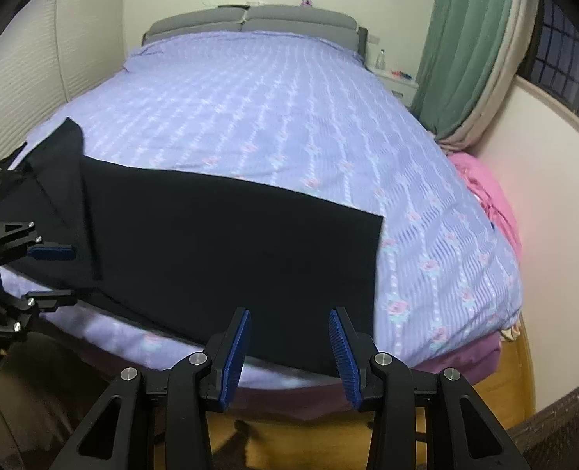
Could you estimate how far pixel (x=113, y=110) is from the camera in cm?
~53.2 cm
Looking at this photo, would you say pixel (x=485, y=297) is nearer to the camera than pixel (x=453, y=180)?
Yes
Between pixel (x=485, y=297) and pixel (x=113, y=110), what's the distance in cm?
~98.3 cm
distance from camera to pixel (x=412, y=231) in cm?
~30.4 cm
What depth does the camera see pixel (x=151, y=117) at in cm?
~47.2 cm
